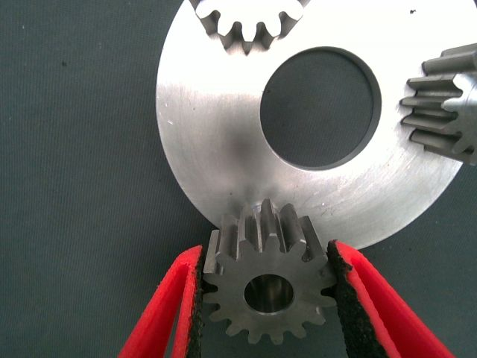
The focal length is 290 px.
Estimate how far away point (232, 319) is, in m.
0.092
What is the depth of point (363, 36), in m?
0.112
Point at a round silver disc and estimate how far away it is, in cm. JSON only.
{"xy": [360, 199], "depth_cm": 13.2}
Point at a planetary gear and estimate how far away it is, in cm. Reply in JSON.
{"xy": [269, 270], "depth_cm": 8.4}
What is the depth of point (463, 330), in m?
0.163
